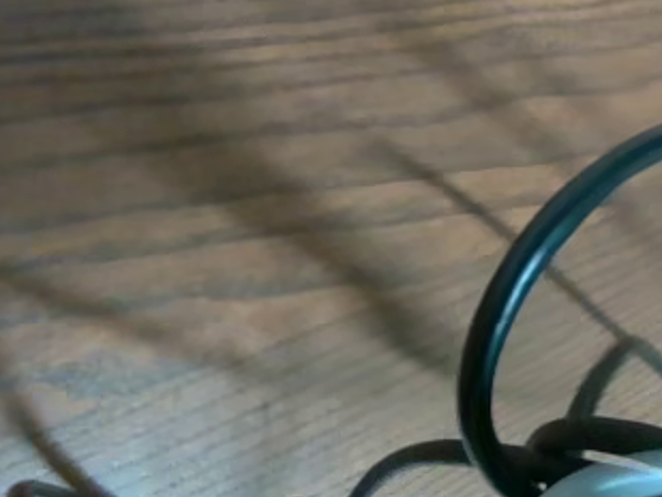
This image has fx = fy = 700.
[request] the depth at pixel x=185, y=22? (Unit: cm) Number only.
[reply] 21.0
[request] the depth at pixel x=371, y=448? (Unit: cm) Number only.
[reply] 21.6
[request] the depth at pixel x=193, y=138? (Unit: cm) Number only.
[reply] 20.7
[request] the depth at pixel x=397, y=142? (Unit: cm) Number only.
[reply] 23.2
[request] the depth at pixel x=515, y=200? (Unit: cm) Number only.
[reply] 24.8
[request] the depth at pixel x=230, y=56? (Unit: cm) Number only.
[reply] 21.3
